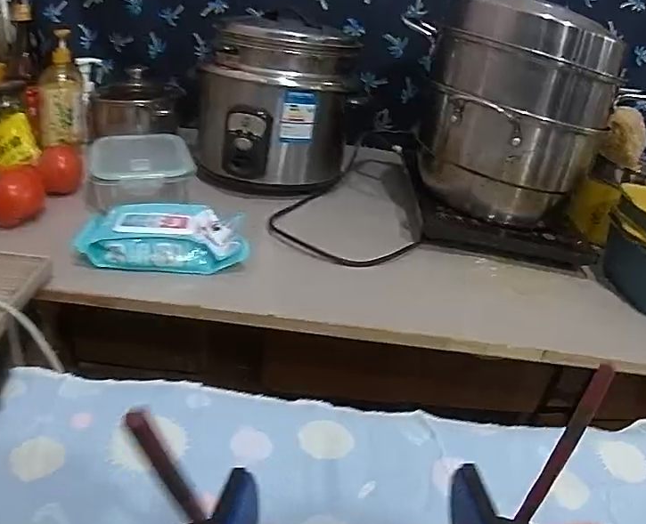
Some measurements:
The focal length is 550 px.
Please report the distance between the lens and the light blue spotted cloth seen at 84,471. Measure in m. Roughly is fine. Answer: 0.36 m
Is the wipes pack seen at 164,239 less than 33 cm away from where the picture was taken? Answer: no
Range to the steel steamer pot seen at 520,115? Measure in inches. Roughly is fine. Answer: 26 in
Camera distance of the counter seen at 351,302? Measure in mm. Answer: 607 mm
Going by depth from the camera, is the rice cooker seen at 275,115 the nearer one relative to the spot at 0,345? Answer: no
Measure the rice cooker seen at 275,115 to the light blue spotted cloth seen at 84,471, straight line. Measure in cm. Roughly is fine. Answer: 55 cm
